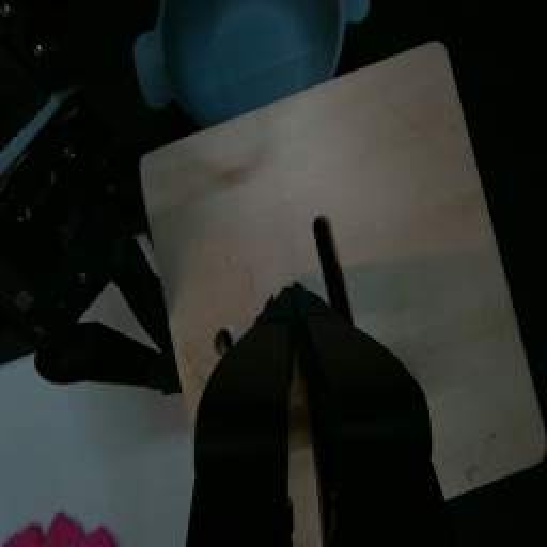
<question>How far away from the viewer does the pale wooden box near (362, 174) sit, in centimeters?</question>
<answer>13.9 centimeters</answer>
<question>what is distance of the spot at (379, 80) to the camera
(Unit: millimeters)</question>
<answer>140 millimeters</answer>
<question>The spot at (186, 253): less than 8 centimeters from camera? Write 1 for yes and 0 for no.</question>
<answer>0</answer>
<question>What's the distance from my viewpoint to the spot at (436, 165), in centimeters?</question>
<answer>13.9 centimeters</answer>
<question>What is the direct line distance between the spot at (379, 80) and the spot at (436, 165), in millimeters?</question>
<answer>36 millimeters</answer>
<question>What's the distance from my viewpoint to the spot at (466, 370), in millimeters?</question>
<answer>139 millimeters</answer>
